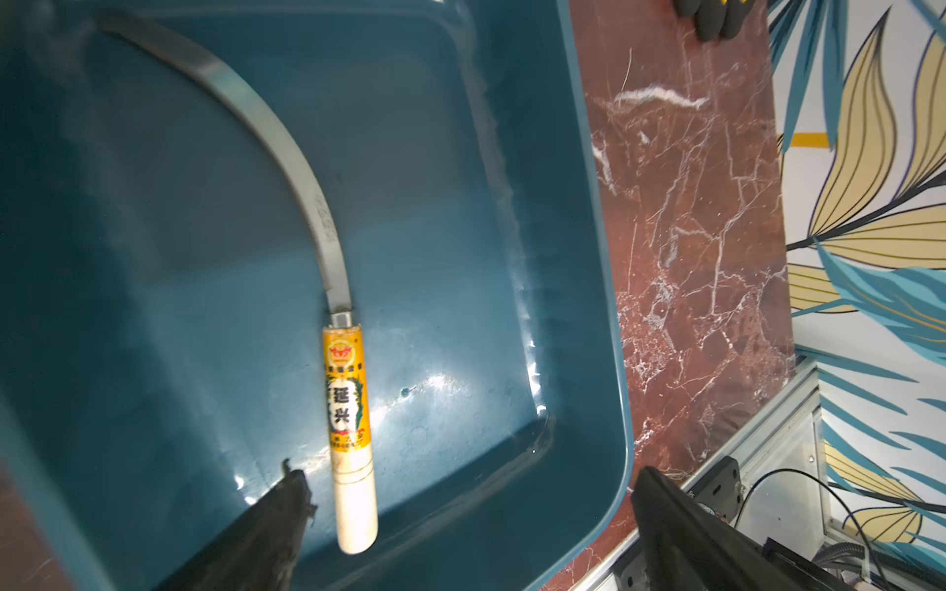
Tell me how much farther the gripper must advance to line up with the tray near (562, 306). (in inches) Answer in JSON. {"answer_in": 5.6}
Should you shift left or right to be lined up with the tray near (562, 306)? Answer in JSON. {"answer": "right"}
